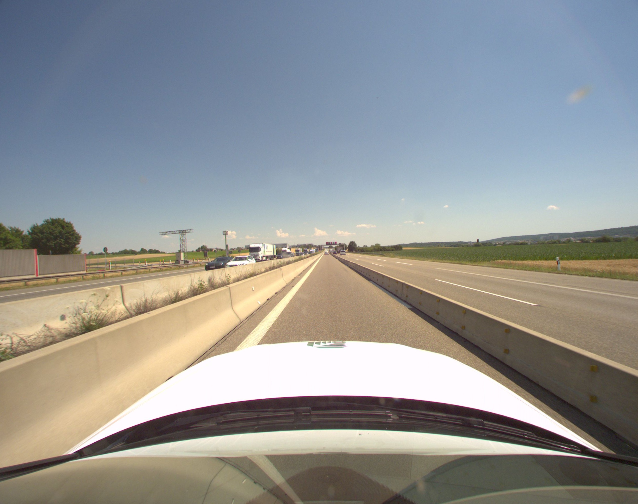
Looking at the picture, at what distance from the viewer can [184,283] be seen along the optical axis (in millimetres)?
8509

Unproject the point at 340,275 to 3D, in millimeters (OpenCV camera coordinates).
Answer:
(1122, 1575, 15612)

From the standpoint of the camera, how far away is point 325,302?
718 cm

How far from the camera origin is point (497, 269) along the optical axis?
1831cm

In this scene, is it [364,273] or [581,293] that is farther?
[364,273]

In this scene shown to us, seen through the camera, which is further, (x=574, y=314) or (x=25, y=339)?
(x=574, y=314)

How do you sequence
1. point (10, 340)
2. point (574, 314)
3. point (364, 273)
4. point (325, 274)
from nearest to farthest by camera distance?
point (10, 340) → point (574, 314) → point (364, 273) → point (325, 274)

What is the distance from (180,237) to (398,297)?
46391 millimetres

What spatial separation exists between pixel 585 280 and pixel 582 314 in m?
8.84

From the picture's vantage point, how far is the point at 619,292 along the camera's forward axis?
826 centimetres

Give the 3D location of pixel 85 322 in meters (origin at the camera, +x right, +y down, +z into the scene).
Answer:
(-4.78, 1.43, 4.80)

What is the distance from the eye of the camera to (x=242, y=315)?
17.4ft

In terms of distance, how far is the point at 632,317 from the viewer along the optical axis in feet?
17.5

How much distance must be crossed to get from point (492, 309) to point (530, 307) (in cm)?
110

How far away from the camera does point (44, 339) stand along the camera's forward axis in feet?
12.5

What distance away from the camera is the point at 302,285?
10977mm

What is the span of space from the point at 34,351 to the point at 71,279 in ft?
89.5

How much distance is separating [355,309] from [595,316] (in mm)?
5396

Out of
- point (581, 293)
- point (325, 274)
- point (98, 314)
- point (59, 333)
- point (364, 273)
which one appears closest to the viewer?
point (59, 333)

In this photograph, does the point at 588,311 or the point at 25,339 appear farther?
the point at 588,311

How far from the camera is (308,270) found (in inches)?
780

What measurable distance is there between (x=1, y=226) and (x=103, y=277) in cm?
2721

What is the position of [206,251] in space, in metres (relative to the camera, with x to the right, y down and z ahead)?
(-30.69, 0.36, 62.78)
